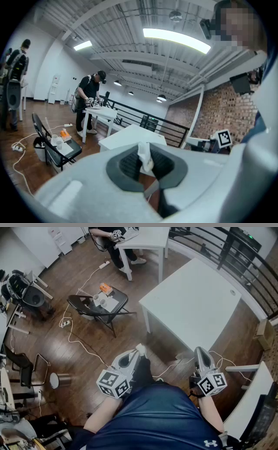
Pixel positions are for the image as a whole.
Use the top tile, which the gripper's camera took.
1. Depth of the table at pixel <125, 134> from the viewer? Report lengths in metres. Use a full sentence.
The table at pixel <125, 134> lies at roughly 0.68 meters from the camera.
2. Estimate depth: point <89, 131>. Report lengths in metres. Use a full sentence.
Point <89, 131> lies at roughly 1.41 meters from the camera.
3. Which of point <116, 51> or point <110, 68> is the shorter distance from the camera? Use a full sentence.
Between point <110, 68> and point <116, 51>, the nearer to the camera turns out to be point <116, 51>.
